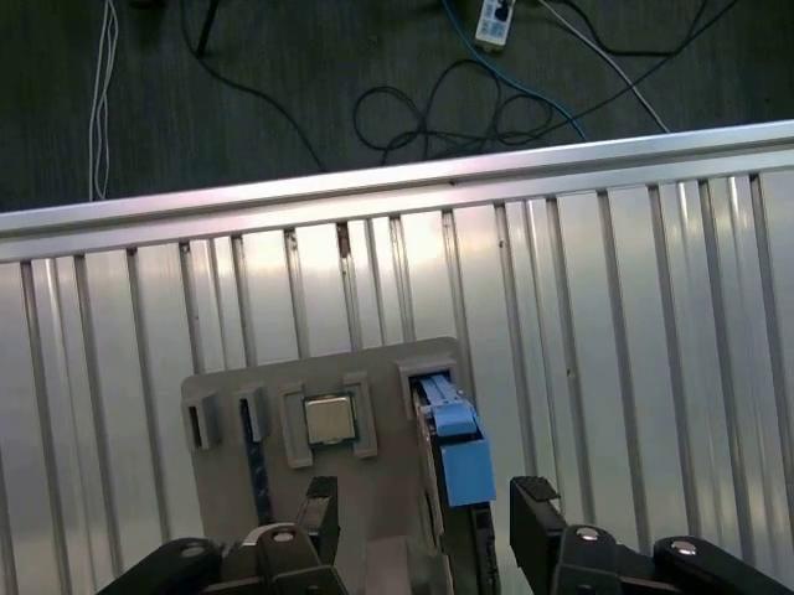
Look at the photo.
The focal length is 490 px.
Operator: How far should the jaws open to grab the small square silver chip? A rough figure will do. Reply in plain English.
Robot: Around 3 cm, I'd say.
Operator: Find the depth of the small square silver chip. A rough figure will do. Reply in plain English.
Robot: 35 cm or so.
